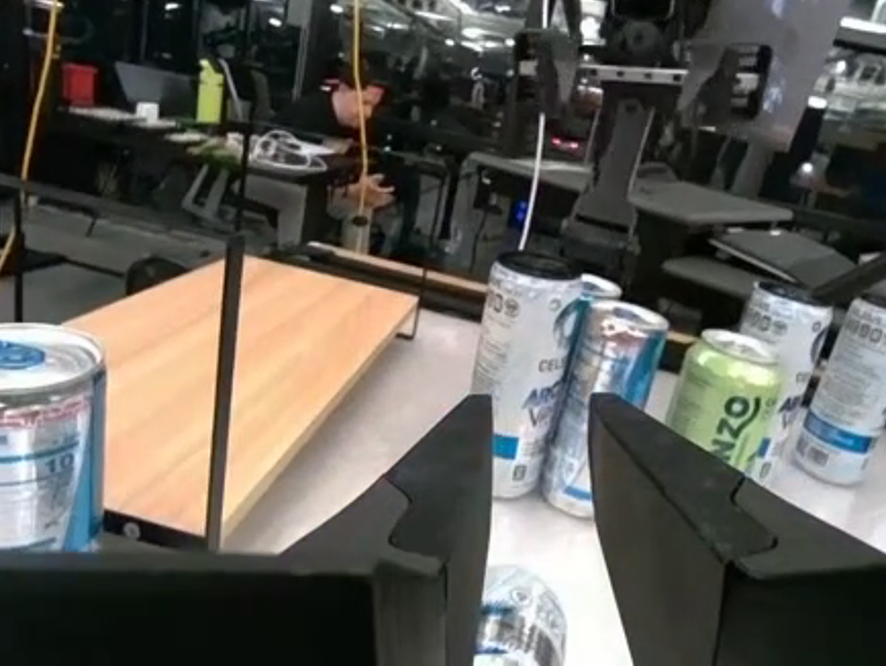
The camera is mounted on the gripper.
Side of the green can near column 729, row 383 with respect to the end effector: left or right? Tell me briefly.

Right, no doubt.

How far does the camera sit from the silver can near column 535, row 289 (metres)? Tell me briefly.

Approximately 0.381 m.

Report the distance the green can near column 729, row 383 lies ahead of the fingertips along the gripper's heading. Use metres. Tell me briefly.

Close to 0.290 m.

